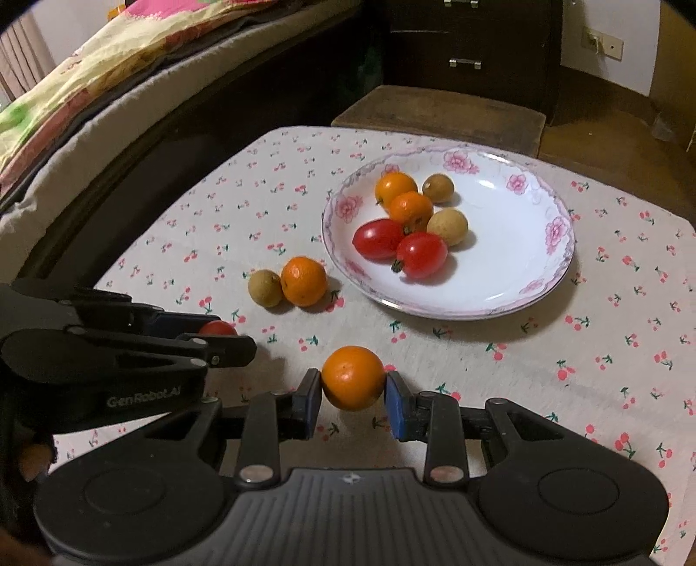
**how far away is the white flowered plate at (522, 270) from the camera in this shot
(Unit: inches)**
around 8.0 inches

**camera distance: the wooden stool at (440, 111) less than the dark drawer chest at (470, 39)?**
yes

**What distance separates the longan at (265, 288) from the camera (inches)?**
around 8.7 inches

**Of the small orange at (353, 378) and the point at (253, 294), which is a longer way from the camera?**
the point at (253, 294)

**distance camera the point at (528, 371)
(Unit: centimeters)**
around 17.4 centimeters

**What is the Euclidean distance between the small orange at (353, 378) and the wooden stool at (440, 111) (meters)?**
around 0.401 meters

